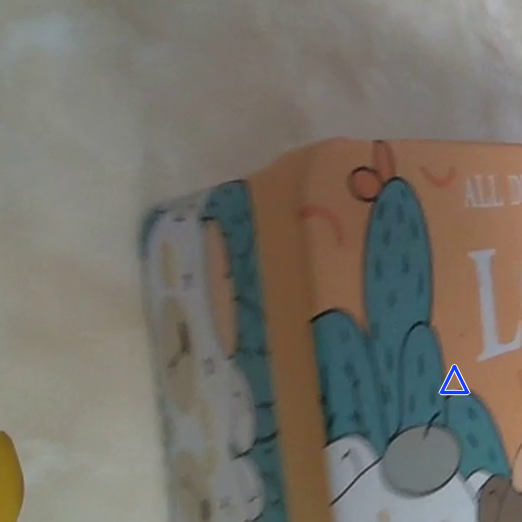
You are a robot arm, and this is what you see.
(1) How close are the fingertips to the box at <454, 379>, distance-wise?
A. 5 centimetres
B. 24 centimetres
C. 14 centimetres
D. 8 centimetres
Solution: A.
